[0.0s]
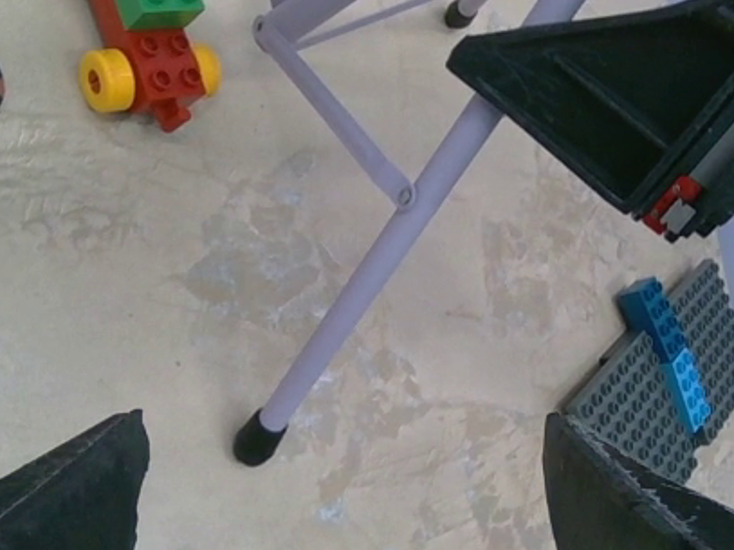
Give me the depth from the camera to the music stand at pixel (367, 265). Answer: 31.3 centimeters
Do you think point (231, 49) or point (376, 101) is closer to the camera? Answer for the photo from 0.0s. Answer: point (231, 49)
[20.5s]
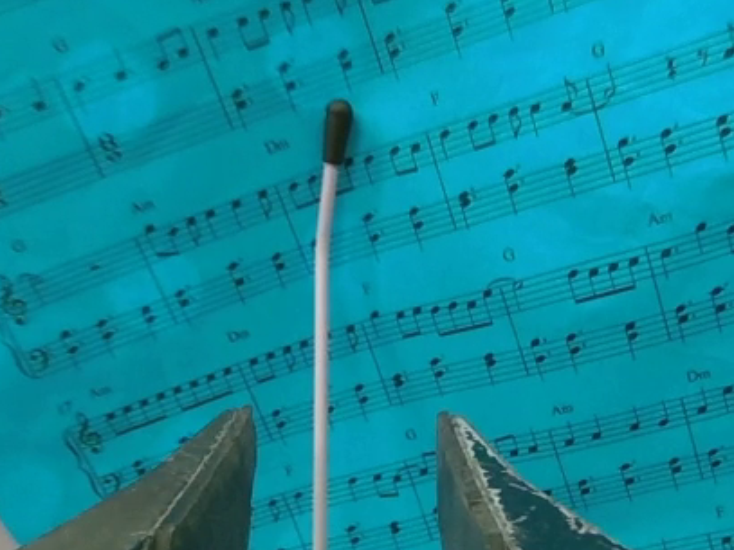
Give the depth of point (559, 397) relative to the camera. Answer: 18.7 centimeters
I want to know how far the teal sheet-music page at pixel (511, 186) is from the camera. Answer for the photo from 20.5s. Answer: 17.6 centimeters
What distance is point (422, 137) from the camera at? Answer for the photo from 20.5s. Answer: 17.6 centimeters
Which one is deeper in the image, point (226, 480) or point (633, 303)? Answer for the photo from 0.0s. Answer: point (633, 303)
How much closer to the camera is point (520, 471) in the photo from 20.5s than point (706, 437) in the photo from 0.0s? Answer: 45.9 centimeters
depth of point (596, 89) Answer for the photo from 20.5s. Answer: 17.0 centimeters
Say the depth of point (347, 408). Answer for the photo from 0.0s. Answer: 42.4 centimeters
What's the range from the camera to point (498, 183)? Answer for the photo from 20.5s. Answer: 17.6 centimeters
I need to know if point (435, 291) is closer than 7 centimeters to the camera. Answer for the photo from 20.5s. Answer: nope
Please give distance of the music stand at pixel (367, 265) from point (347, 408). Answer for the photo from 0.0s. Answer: 13.5 centimeters
